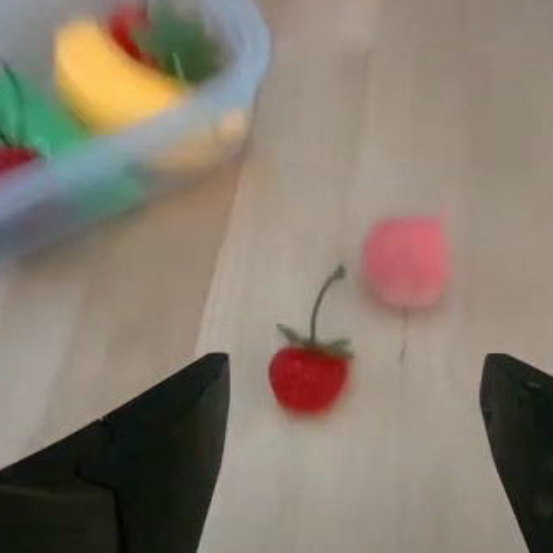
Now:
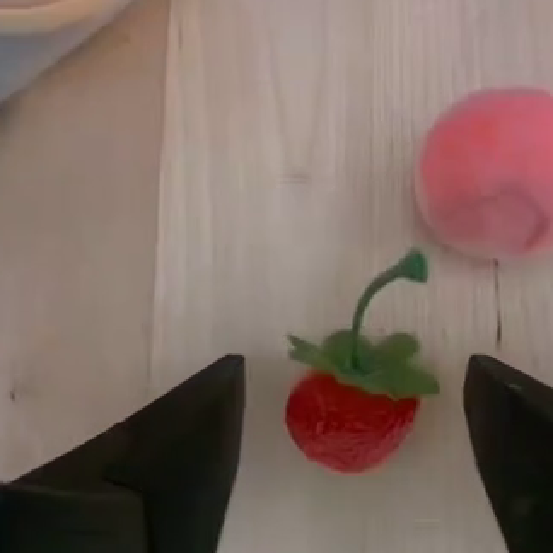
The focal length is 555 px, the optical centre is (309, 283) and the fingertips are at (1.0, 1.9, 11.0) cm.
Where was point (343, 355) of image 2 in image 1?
[306, 333]
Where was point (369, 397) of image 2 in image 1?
[316, 355]
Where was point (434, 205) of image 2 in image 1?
[366, 270]
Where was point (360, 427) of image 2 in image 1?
[313, 380]
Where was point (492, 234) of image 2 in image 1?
[395, 287]
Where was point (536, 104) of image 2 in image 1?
[419, 222]
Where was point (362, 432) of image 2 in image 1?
[314, 383]
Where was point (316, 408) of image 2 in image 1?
[287, 368]
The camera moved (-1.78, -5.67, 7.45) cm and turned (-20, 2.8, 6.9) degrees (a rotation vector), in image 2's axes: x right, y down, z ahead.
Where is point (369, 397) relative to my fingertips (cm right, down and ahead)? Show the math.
Same point in image 1: (316, 355)
Lens distortion: small
Without the rotation = (316, 355) rotated by (20, -2.8, -6.9) degrees = (285, 160)
Disparity in y = 160 − 397 = -237 px
Pixels from centre = 160 − 283 = -123 px
Depth = (focal length × move down − pixels from centre × move ahead) ÷ disparity = (555 × (-5.67) − (-123) × 7.45) ÷ (-237) = (-3146.85 − (-916.35)) ÷ (-237) = -2230.5 ÷ (-237) = 9.4 cm
Right of the camera = (x − centre x) × depth ÷ focal length = (369 − 309) × 9.4 ÷ 555 = 1.0 cm
Down from the camera = (y − centre y) × depth ÷ focal length = (397 − 283) × 9.4 ÷ 555 = 1.9 cm
Offset = (right, down, depth) − fingertips = (1.0, 1.9, 9.4) − (1.0, 1.9, 11.0) = (0.0, 0.0, -1.6) cm
Between the fingers? yes
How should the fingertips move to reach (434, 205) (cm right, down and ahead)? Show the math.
Same point in image 1: (366, 270)
Lens distortion: small
Without the rotation = (366, 270) rotated by (20, -2.8, -6.9) degrees = (327, 61)
Disparity in y = 61 − 205 = -144 px
Pixels from centre = 61 − 283 = -222 px
Depth = (focal length × move down − pixels from centre × move ahead) ÷ disparity = (555 × (-5.67) − (-222) × 7.45) ÷ (-144) = (-3146.85 − (-1653.9)) ÷ (-144) = -1492.95 ÷ (-144) = 10.4 cm
Right of the camera = (x − centre x) × depth ÷ focal length = (434 − 309) × 10.4 ÷ 555 = 2.3 cm
Down from the camera = (y − centre y) × depth ÷ focal length = (205 − 283) × 10.4 ÷ 555 = -1.5 cm
Offset = (right, down, depth) − fingertips = (2.3, -1.5, 10.4) − (1.0, 1.9, 11.0) = (1.3, -3.4, -0.6) cm
Between the fingers? no
